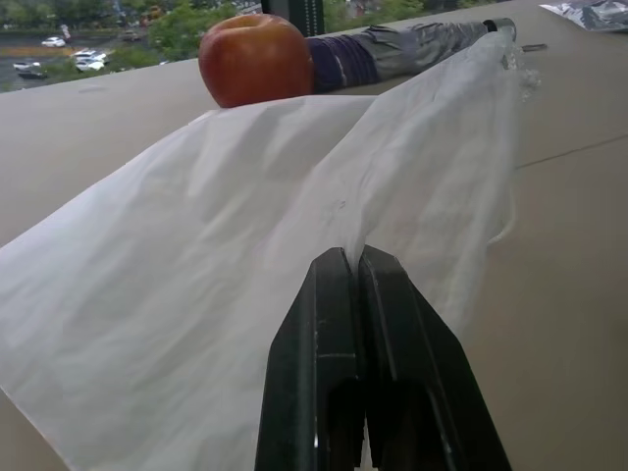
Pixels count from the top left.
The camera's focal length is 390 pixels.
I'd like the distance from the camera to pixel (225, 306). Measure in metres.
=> 0.135 metres
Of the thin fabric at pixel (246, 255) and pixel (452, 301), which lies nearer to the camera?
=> Pixel (452, 301)
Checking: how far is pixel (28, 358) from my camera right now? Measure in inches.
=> 5.4 inches
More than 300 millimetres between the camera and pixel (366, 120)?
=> Nope
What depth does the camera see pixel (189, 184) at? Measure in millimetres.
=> 178 millimetres
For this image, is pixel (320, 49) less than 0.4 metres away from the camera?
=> Yep
